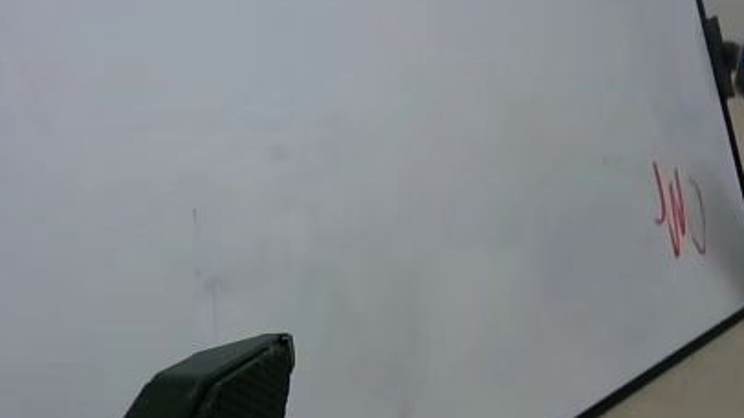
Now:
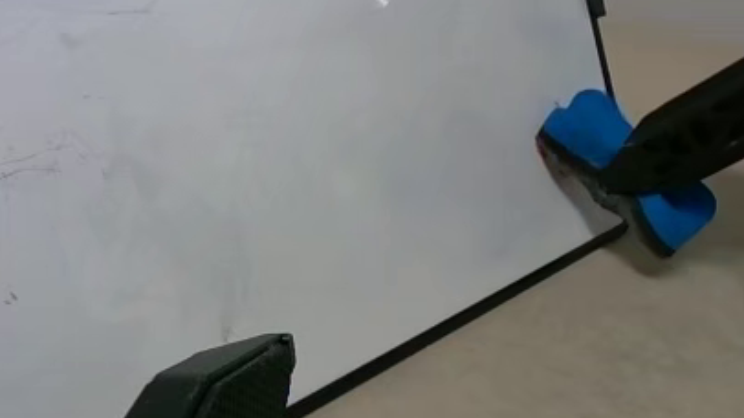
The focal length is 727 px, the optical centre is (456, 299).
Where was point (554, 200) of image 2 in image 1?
[692, 280]
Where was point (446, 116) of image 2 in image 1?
[593, 203]
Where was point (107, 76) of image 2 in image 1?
[306, 181]
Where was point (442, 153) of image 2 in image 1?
[591, 239]
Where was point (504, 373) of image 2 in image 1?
out of view
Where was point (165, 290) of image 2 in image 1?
[353, 381]
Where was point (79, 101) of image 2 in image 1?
[283, 206]
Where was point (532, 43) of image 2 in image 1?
[668, 128]
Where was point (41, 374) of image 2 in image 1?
out of view
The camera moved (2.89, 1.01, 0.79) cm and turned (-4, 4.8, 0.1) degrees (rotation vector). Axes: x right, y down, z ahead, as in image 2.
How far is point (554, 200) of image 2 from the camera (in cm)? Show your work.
In image 1: (692, 280)
Lens distortion: small
With the camera's turn undone = (692, 280) rotated by (4, -4.8, -0.1) degrees = (627, 230)
Parallax in x = 627 - 554 = 73 px
Pixels from centre = 627 - 456 = 171 px
Depth = (focal length × move right - pixels from centre × move ahead) / parallax = (727 × 2.89 - 171 × 0.79) / 73 = (2101.03 - 135.09) / 73 = 1965.94 / 73 = 26.9 cm
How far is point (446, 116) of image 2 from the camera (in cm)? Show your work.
In image 1: (593, 203)
Lens distortion: small
With the camera's turn undone = (593, 203) rotated by (4, -4.8, -0.1) degrees = (532, 152)
Parallax in x = 532 - 446 = 86 px
Pixels from centre = 532 - 456 = 76 px
Depth = (focal length × move right - pixels from centre × move ahead) / parallax = (727 × 2.89 - 76 × 0.79) / 86 = (2101.03 - 60.04) / 86 = 2040.99 / 86 = 23.7 cm
